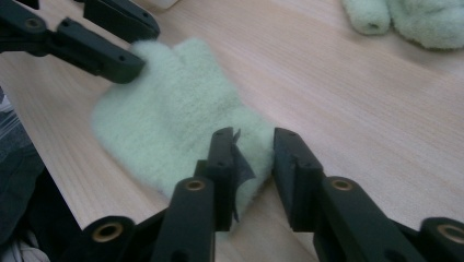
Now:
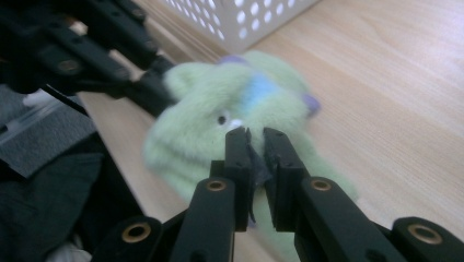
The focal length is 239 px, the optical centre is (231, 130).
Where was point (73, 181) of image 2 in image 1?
[19, 176]
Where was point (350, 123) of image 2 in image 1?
[295, 65]
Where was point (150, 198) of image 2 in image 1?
[71, 178]
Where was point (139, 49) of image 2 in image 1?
moved
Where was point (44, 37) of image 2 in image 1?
out of view
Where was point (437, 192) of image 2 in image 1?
[391, 127]
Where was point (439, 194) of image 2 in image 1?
[393, 130]
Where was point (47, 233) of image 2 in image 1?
out of view
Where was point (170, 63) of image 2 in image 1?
moved
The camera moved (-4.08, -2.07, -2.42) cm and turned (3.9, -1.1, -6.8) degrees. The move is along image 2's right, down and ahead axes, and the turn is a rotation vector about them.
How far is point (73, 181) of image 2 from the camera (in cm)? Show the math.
Same point in image 1: (19, 176)
Lens distortion: small
Without the rotation = (19, 176) rotated by (-3.9, 1.1, 6.8) degrees = (20, 167)
Shift in x = 20 − 73 = -53 px
Pixels from centre = 20 − 231 = -211 px
Depth = (focal length × move right − pixels from centre × move ahead) / shift = (239 × (-4.08) − (-211) × (-2.42)) / (-53) = (-975.12 − 510.62) / (-53) = -1485.74 / (-53) = 28.0 cm
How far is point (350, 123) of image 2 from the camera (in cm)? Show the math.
Same point in image 1: (295, 65)
Lens distortion: small
Without the rotation = (295, 65) rotated by (-3.9, 1.1, 6.8) degrees = (305, 90)
Shift in x = 305 − 350 = -45 px
Pixels from centre = 305 − 231 = 74 px
Depth = (focal length × move right − pixels from centre × move ahead) / shift = (239 × (-4.08) − 74 × (-2.42)) / (-45) = (-975.12 − (-179.08)) / (-45) = -796.04 / (-45) = 17.7 cm
